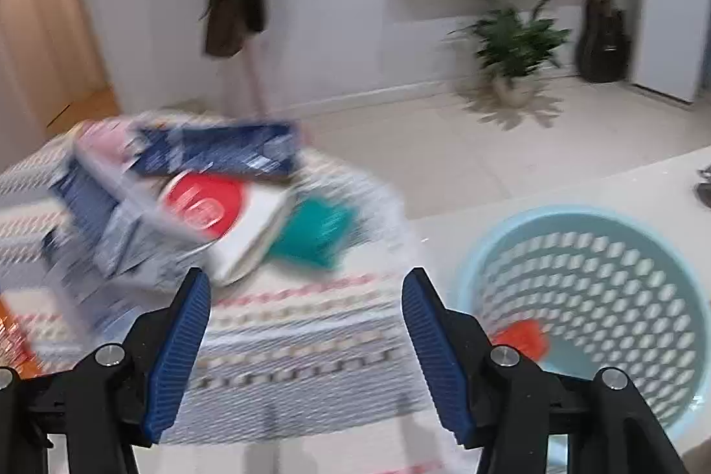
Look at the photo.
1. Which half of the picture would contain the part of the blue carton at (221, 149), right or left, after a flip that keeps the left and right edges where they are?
left
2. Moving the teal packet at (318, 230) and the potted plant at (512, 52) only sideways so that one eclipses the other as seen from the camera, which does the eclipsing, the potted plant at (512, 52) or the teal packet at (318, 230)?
the teal packet
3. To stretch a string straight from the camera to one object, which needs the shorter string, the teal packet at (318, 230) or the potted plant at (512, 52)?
the teal packet
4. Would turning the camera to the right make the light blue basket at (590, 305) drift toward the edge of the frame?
no
